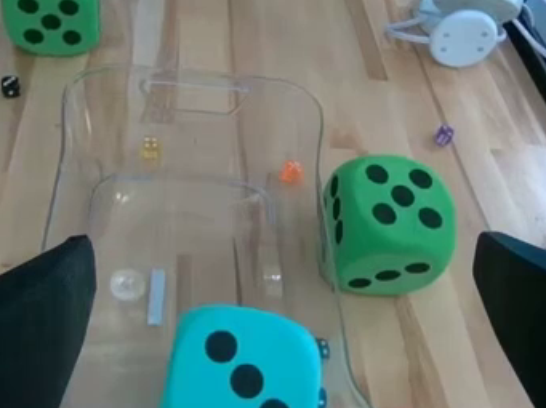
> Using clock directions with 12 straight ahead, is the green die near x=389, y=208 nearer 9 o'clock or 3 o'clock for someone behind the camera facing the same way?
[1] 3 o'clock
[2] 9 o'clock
1
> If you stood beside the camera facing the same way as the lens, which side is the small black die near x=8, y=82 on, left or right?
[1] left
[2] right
1
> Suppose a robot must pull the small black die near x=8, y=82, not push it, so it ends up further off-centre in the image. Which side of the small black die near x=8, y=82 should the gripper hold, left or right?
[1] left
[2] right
1
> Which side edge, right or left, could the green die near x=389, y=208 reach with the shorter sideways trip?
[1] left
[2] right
2
